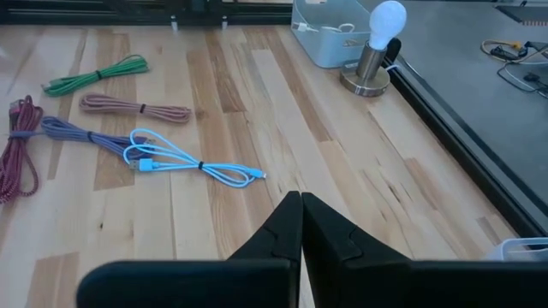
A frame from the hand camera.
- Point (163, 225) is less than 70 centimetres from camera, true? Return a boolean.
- True
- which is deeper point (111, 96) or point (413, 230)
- Point (111, 96)
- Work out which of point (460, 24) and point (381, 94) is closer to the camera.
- Point (381, 94)
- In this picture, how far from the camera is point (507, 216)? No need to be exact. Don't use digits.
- Thirty-nine centimetres
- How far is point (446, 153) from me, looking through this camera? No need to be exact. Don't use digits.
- Forty-seven centimetres
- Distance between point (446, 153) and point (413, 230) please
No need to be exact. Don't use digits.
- Eighteen centimetres
